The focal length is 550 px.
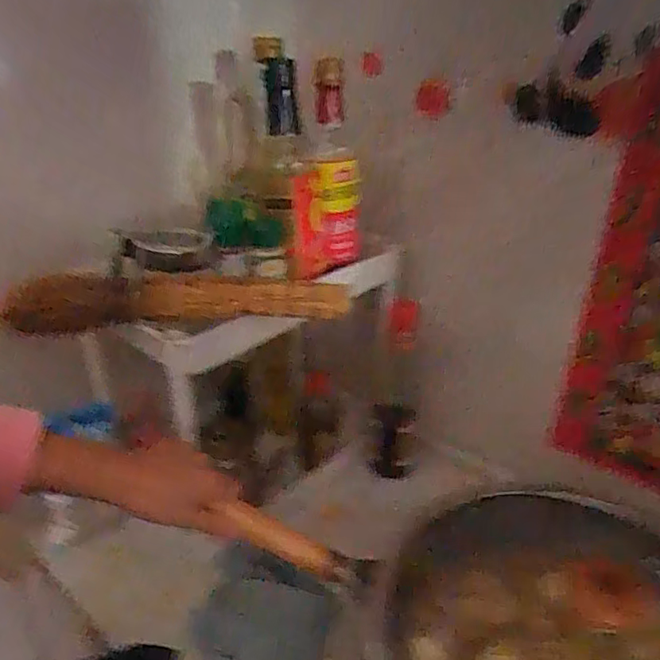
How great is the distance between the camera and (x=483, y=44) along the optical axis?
0.44 m

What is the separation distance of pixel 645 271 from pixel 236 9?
519mm

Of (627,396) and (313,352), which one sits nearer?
(627,396)

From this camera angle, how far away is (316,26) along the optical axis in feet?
1.67

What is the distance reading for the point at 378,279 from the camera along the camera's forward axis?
656 millimetres

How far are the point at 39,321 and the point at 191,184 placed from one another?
11.11 inches

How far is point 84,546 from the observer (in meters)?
0.64

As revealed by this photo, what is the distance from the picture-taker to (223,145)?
66.8cm

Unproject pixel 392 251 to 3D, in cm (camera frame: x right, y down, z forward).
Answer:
(7.2, -9.0, 65.2)

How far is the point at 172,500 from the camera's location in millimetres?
429

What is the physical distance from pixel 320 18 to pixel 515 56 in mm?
167

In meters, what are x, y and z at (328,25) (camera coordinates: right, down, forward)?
(-0.003, -0.255, 0.485)

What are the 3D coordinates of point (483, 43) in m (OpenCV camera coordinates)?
(0.114, -0.214, 0.434)

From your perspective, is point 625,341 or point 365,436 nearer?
point 625,341

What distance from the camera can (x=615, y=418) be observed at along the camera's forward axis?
61.2cm

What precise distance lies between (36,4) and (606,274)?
635mm

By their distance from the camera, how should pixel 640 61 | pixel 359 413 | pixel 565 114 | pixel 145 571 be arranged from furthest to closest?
pixel 359 413, pixel 145 571, pixel 565 114, pixel 640 61

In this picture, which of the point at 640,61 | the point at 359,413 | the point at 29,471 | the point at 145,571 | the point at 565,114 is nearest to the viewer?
the point at 29,471

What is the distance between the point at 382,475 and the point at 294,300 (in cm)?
35.2

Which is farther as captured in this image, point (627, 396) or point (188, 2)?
point (188, 2)

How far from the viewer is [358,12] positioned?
397 millimetres

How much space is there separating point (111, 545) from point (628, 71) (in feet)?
2.44

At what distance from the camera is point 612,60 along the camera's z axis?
1.679 feet
